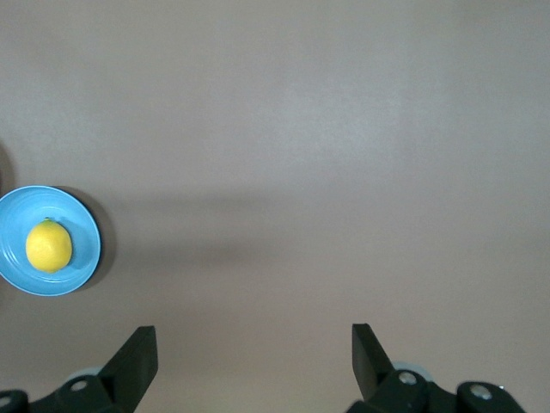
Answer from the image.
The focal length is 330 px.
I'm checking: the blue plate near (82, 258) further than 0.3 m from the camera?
yes

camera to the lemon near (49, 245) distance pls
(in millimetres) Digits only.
540

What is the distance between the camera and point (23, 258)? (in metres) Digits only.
0.591

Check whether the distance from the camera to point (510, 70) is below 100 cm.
yes

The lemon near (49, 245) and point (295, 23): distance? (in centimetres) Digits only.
54.3

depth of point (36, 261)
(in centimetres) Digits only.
54.1

